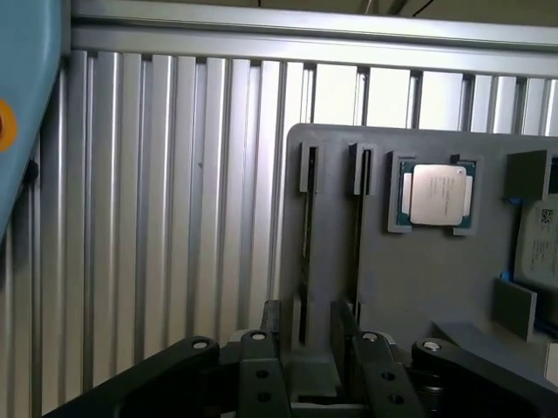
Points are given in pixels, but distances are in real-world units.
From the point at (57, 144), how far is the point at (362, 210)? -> About 23 centimeters.
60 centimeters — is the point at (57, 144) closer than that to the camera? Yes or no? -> yes
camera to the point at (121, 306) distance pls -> 26 centimeters or so.
